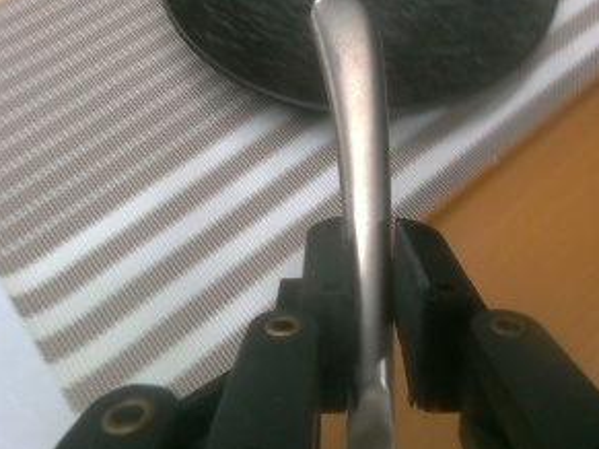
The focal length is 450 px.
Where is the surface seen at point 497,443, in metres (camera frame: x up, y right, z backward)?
(-0.032, 0.029, -0.062)

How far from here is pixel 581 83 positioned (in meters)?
0.22

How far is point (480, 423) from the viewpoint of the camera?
6.7 centimetres

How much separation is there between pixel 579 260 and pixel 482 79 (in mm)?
92

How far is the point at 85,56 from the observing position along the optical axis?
0.782ft

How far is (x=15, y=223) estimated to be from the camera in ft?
0.67

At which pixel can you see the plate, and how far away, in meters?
[231, 33], 0.219 meters

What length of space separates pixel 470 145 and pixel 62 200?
19.1cm

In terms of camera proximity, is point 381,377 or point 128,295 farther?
point 128,295

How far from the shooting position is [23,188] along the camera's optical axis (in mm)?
211

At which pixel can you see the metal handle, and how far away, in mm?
(357, 126), 98 mm

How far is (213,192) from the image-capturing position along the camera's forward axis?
207mm

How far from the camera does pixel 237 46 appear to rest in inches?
8.43

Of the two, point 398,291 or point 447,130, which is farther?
point 447,130

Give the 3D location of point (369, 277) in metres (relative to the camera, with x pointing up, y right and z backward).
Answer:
(-0.011, 0.014, -0.091)

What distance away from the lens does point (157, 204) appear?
206mm

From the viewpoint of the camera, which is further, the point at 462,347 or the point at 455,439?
the point at 455,439

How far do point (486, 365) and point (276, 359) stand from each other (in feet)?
0.10

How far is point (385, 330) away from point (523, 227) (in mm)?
132
